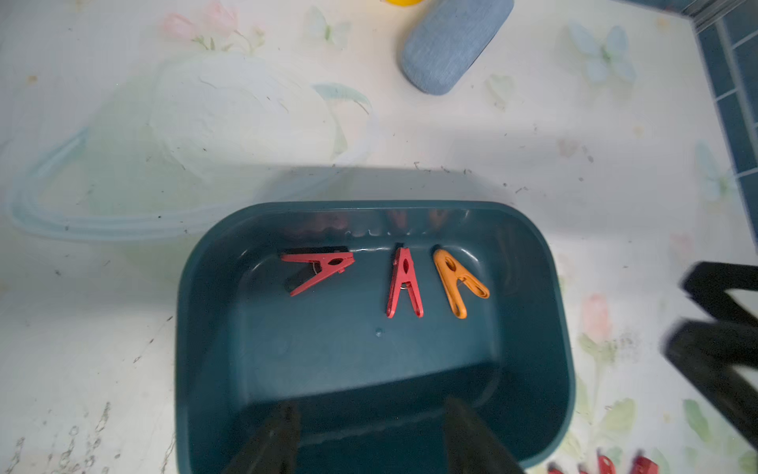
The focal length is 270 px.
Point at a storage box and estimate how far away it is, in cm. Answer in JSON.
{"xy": [328, 360], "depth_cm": 20.6}
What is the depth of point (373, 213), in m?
0.180
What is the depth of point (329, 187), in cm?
23.1
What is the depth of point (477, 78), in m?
0.290
